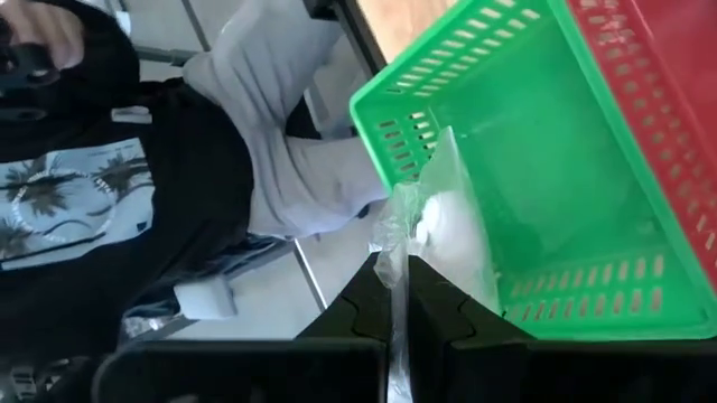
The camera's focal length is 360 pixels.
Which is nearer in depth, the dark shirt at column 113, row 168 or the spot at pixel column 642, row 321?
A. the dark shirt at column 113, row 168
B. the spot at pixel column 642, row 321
B. the spot at pixel column 642, row 321
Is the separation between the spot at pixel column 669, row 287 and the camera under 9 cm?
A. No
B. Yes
A. No
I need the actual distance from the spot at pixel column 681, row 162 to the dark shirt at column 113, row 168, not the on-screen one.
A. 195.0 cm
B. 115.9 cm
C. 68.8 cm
C. 68.8 cm
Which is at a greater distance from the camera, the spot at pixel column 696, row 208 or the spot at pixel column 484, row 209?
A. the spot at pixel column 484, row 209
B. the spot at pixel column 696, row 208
A. the spot at pixel column 484, row 209
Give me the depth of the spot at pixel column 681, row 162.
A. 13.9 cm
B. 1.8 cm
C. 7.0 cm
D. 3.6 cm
A. 13.9 cm
